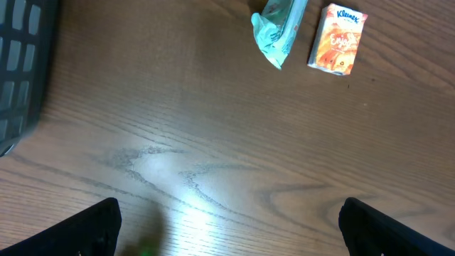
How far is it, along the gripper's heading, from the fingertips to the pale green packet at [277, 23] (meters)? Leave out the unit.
0.221
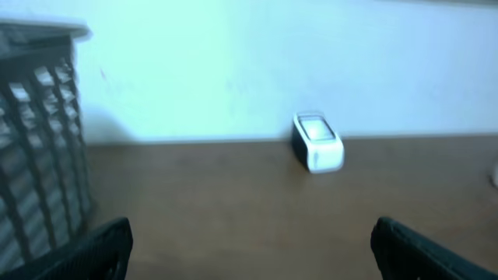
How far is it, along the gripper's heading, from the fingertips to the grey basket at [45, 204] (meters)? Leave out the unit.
0.126
